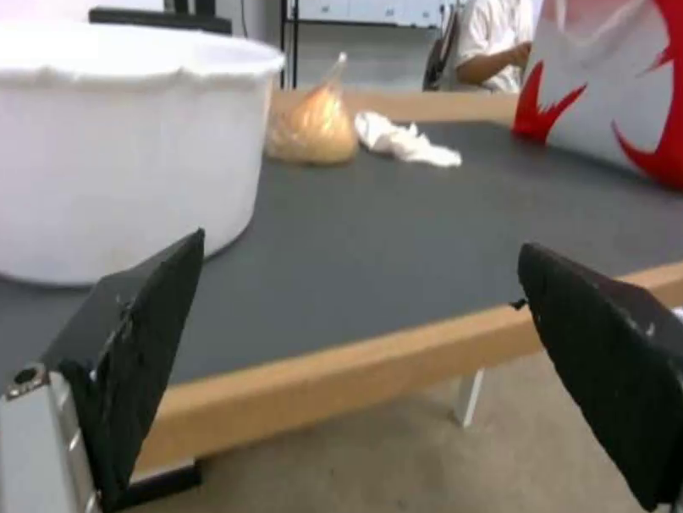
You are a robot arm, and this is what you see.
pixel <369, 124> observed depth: 20.4 inches.
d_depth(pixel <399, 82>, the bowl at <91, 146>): 125.4 inches.
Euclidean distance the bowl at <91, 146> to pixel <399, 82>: 133.8 inches.
